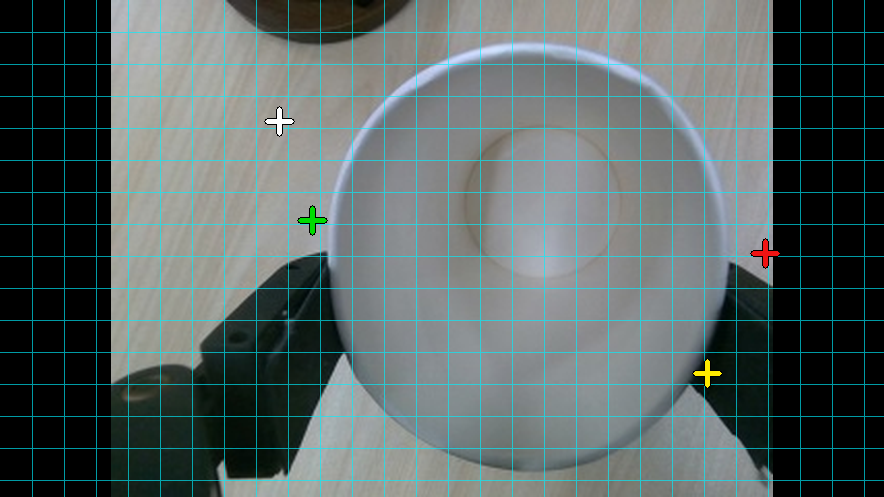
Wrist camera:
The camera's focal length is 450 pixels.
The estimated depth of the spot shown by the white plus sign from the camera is 7.9 inches.
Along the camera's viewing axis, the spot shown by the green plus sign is 7.7 inches out.
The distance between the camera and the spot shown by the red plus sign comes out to 7.0 inches.
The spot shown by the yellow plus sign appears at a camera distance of 3.2 inches.
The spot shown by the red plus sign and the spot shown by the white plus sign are 8.4 inches apart.
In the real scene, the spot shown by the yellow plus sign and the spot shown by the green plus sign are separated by 6.3 inches, point to point.
